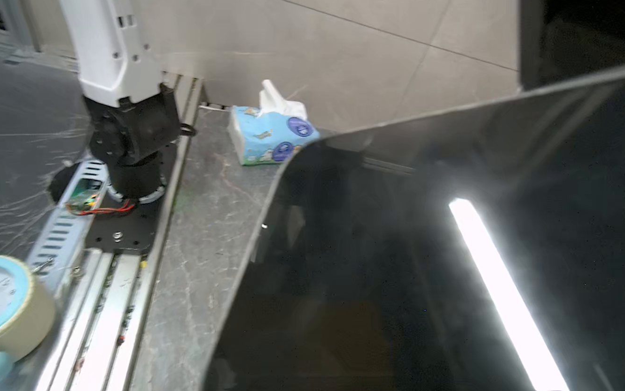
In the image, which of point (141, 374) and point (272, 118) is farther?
point (272, 118)

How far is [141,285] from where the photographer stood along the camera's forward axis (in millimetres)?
359

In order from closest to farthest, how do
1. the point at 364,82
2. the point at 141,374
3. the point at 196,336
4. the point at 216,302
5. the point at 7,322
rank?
the point at 7,322, the point at 141,374, the point at 196,336, the point at 216,302, the point at 364,82

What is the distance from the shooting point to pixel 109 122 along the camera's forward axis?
33.6cm

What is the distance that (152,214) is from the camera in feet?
1.373

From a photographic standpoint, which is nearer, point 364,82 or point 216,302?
point 216,302

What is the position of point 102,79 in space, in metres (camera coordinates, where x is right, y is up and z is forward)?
(-0.197, 0.100, 0.310)

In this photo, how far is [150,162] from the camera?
1.318 ft

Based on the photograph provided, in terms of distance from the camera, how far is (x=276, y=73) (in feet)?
2.223

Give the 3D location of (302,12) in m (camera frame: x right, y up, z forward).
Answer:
(-0.018, 0.311, 0.609)

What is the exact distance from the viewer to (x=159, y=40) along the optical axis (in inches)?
24.38

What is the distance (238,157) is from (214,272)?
0.696 feet

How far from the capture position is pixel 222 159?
21.08 inches

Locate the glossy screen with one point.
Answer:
(448, 305)

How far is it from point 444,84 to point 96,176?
693 millimetres

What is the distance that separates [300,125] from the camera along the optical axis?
556 millimetres

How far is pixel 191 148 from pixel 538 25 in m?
0.522

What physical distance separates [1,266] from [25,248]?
83 mm
